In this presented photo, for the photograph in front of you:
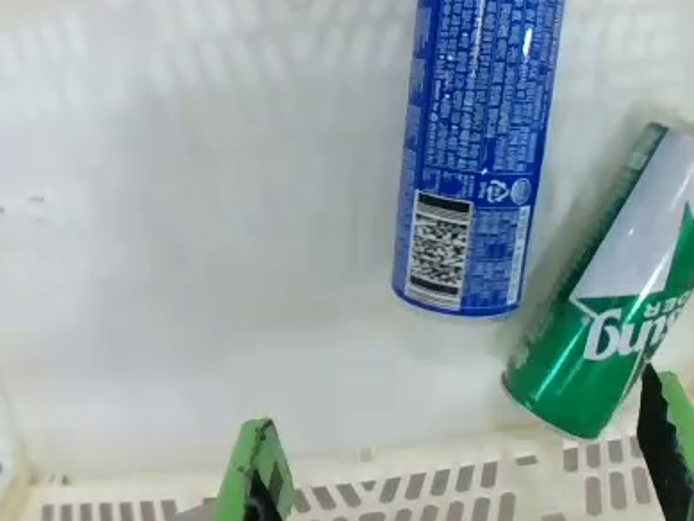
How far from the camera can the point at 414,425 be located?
0.986 ft

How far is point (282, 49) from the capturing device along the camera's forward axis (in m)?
0.246

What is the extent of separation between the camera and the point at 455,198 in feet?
0.759

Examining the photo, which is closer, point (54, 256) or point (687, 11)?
point (687, 11)

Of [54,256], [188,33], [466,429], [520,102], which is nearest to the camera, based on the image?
[520,102]

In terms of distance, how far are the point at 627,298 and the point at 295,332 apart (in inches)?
5.61

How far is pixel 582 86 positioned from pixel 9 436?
323mm

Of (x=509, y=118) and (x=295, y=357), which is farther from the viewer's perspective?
(x=295, y=357)

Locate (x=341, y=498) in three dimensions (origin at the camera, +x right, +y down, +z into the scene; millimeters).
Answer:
(-4, 108, 281)

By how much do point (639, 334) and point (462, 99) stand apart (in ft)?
0.390

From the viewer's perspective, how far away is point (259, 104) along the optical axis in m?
0.253

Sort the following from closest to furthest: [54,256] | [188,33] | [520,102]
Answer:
[520,102], [188,33], [54,256]

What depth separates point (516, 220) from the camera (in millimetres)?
235

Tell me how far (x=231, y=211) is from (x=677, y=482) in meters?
0.206

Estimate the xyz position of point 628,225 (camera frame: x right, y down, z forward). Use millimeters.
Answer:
(109, -14, 235)

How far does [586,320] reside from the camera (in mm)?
245

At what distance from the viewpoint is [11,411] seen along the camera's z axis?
29.9 cm

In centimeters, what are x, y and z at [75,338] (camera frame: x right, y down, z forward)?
(-12.9, 3.6, 28.6)

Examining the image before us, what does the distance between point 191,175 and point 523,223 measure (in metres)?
0.136

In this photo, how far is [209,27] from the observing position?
24.3 cm

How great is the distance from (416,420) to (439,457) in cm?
2.1

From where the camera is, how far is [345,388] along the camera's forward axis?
294 mm

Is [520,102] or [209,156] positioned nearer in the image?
[520,102]
